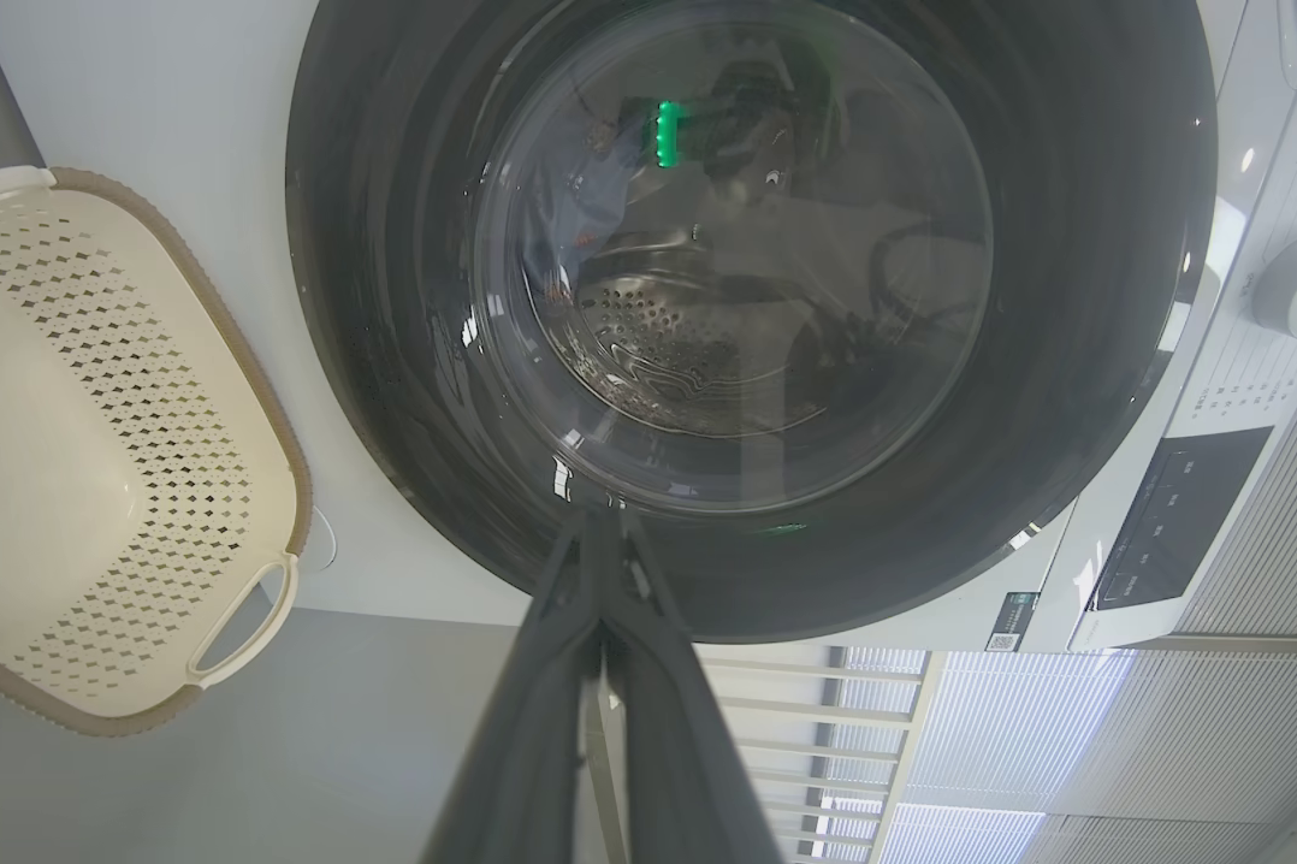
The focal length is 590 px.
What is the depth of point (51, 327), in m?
0.372
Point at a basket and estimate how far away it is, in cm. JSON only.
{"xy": [89, 350], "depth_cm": 38.6}
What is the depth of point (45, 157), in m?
0.362
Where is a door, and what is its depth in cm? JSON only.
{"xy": [390, 361], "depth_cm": 34.2}
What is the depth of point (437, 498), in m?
0.376
